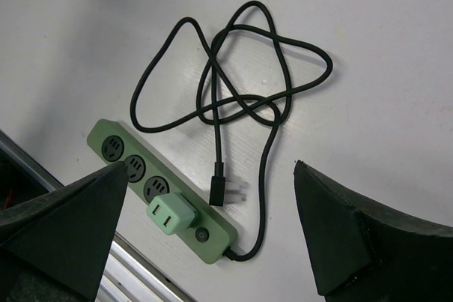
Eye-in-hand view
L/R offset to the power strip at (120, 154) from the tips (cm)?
12.9 centimetres left

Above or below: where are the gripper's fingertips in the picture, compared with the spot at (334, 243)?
above

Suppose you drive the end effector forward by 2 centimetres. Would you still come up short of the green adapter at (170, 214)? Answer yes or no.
yes

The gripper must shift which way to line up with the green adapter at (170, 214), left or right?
left

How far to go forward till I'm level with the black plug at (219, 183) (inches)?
3.7 inches

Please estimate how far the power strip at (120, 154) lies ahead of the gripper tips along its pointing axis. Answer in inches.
5.9 inches

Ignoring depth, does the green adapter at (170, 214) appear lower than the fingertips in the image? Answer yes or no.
yes

